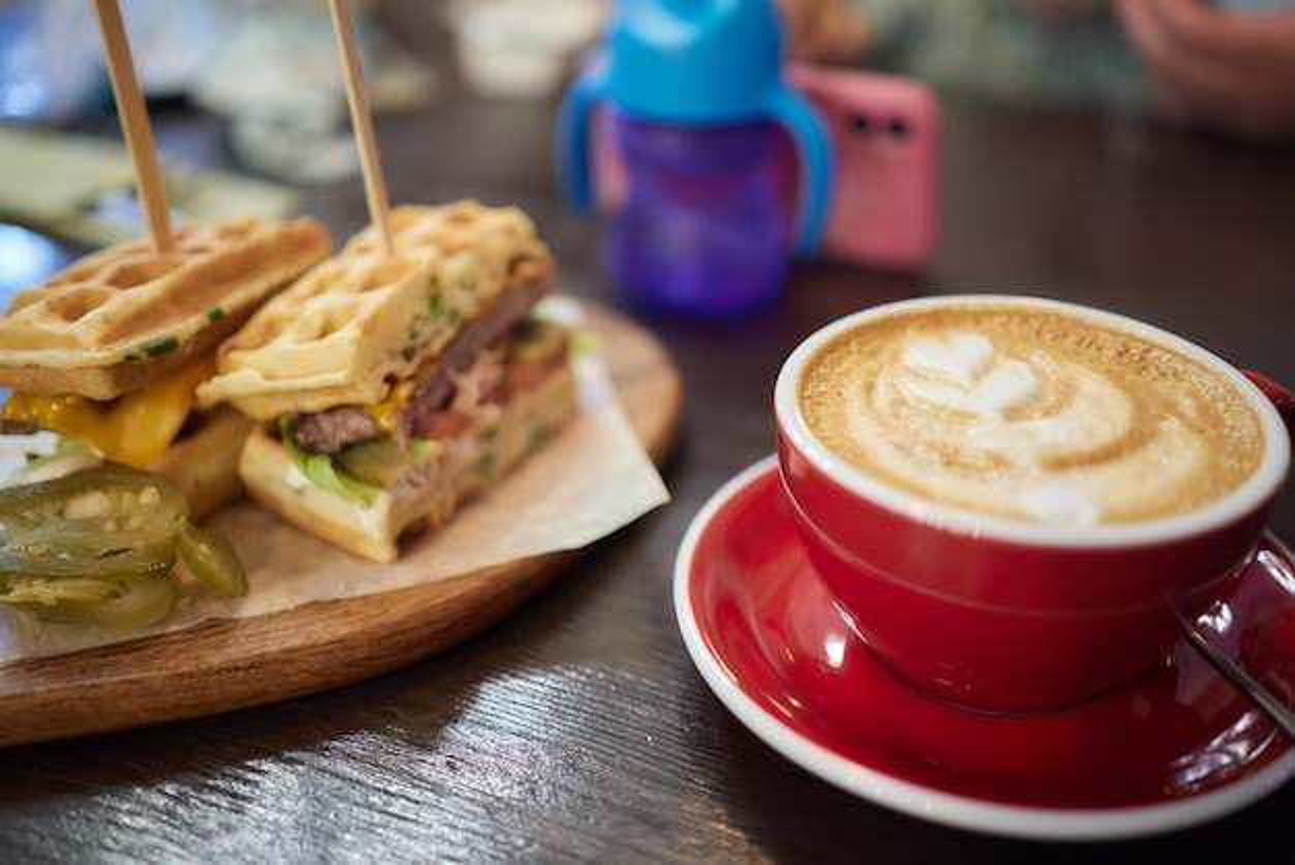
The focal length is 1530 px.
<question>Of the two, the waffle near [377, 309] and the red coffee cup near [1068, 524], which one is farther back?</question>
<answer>It would be the waffle.</answer>
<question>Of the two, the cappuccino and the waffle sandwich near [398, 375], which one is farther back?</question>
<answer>It would be the waffle sandwich.</answer>
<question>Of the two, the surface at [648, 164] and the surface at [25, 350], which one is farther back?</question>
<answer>It would be the surface at [648, 164].</answer>
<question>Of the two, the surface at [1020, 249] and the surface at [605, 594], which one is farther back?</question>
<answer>It would be the surface at [1020, 249].</answer>
